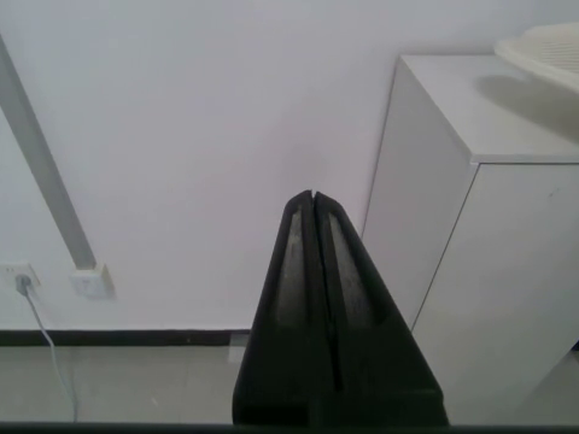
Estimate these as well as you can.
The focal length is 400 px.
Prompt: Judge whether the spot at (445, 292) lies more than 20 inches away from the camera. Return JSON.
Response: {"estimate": false}

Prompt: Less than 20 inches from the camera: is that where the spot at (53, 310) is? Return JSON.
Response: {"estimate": false}

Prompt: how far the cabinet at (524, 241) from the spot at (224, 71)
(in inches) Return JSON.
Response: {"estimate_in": 16.6}

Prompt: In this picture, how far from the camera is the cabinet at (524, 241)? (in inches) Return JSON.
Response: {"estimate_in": 15.4}

